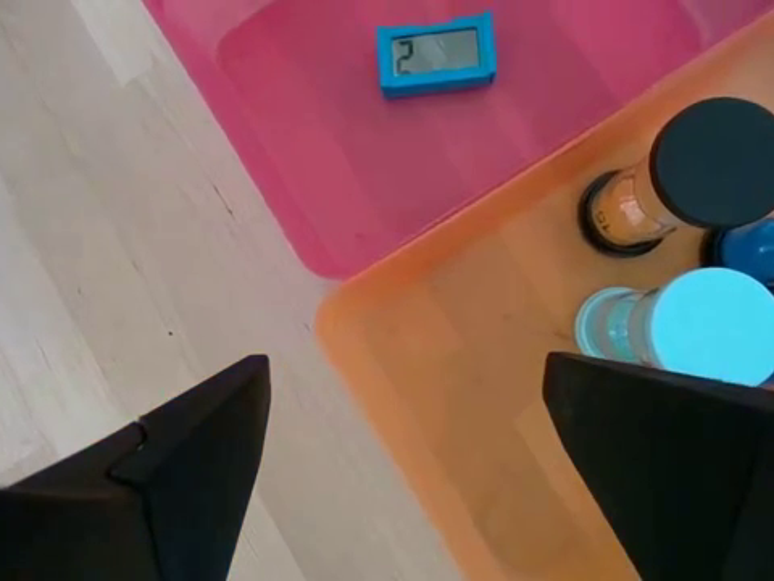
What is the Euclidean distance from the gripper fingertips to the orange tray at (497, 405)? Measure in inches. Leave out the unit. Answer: 7.4
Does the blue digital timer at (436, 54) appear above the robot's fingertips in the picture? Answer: yes
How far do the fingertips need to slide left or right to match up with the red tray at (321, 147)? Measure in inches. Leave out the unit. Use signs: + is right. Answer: -1.4
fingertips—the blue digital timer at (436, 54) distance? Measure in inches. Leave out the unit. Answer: 9.0
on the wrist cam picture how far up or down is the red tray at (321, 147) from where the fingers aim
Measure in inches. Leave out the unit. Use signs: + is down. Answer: -1.0
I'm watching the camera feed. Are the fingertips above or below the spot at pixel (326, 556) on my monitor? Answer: above
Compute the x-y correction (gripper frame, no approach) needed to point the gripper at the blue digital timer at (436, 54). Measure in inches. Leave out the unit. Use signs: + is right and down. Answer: [1.1, -3.0]
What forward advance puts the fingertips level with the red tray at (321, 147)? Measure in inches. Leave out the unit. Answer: 8.5
